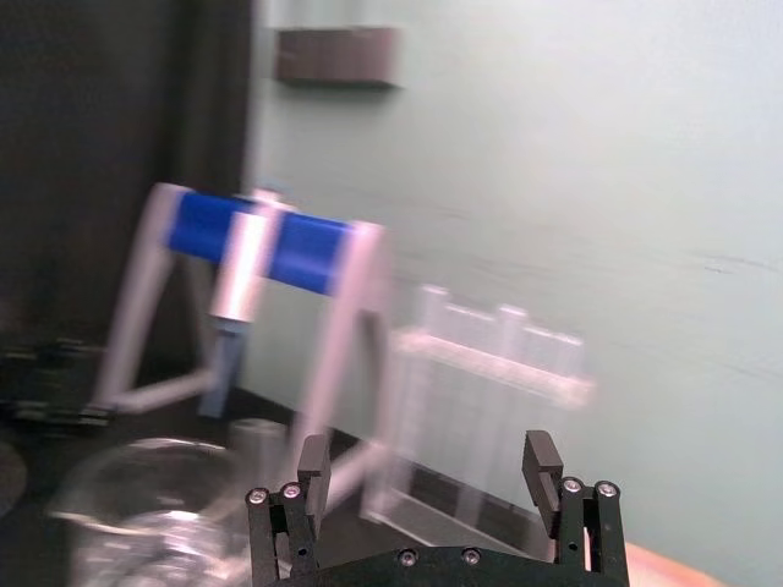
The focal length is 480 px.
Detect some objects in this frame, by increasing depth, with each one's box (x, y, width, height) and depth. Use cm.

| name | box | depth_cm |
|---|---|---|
| white and blue stand | [95, 185, 297, 323] | 50.5 |
| dark brown box | [275, 27, 124, 61] | 81.2 |

